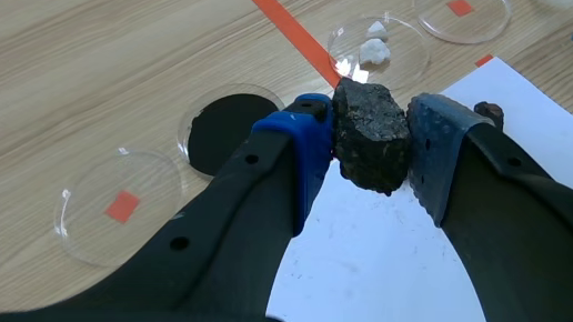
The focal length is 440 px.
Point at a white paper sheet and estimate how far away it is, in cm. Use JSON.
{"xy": [374, 295], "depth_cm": 27.9}
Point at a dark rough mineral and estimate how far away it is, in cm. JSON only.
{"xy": [371, 134], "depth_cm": 14.0}
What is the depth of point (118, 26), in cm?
43.5
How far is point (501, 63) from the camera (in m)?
0.39
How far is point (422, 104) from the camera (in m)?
0.14
